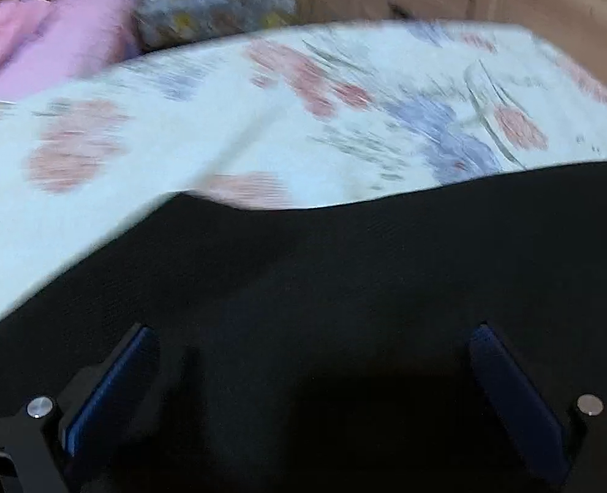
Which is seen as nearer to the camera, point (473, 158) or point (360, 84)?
point (473, 158)

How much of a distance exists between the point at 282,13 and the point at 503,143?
1.174 meters

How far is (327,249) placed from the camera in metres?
0.160

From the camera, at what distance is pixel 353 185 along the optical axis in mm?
212

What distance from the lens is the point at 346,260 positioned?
156mm

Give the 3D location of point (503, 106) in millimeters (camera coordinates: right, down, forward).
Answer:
(168, -116, 270)

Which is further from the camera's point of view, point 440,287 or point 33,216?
point 33,216

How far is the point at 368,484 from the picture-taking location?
10.0cm

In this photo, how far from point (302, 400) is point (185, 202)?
10.2 centimetres

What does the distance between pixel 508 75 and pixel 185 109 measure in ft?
0.986

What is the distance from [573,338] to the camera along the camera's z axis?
124mm

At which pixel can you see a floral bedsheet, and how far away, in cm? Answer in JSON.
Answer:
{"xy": [171, 137], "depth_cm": 23.6}

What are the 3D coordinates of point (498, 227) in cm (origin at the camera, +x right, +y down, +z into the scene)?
(9.2, -0.8, 16.1)

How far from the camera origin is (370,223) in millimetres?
169

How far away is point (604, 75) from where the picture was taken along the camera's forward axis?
1.026 ft

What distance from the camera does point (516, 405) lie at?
0.075 m

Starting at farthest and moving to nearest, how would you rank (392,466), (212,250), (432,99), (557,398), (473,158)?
(432,99)
(473,158)
(212,250)
(392,466)
(557,398)

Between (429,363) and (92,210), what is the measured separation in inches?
7.67
